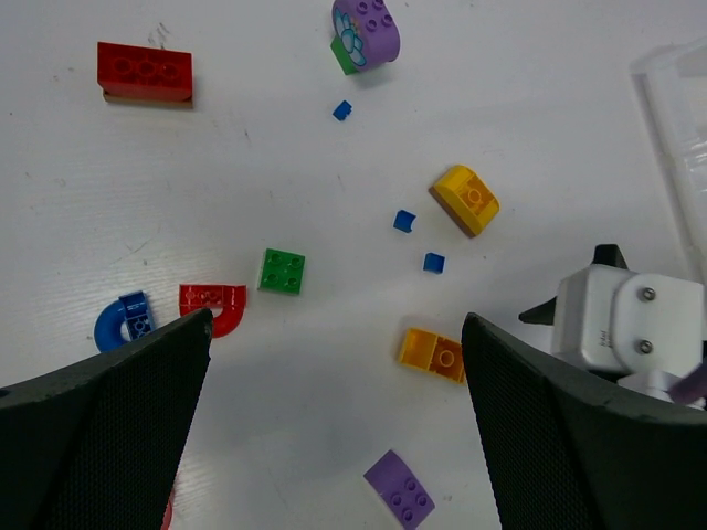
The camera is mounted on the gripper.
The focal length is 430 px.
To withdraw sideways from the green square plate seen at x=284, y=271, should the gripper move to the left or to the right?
right
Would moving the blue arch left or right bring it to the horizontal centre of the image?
right
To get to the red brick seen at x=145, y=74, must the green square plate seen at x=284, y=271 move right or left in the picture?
left
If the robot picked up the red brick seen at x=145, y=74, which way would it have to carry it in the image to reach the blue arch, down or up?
down
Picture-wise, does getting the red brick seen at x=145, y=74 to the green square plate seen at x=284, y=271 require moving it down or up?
down
